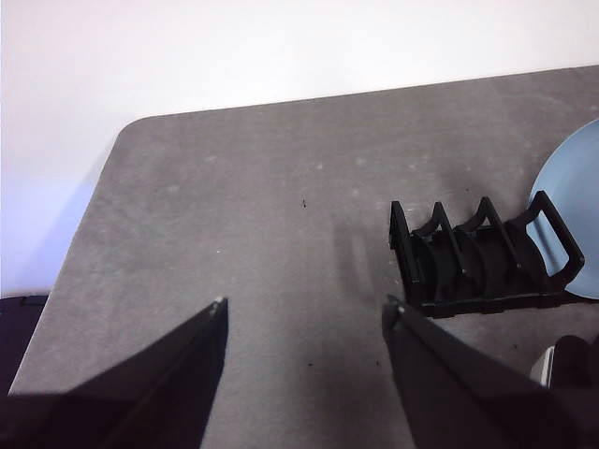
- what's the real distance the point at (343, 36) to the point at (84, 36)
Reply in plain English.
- My estimate is 447 mm.
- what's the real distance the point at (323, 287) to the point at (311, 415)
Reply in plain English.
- My estimate is 155 mm.
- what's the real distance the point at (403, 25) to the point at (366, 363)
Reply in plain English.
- My estimate is 586 mm.
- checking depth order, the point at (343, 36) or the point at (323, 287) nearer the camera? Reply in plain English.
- I'd say the point at (323, 287).
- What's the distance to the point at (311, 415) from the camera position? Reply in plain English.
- 434 mm, roughly.
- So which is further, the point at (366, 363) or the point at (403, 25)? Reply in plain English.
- The point at (403, 25), it's more distant.
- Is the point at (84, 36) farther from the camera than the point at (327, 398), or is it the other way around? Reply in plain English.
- The point at (84, 36) is deeper.
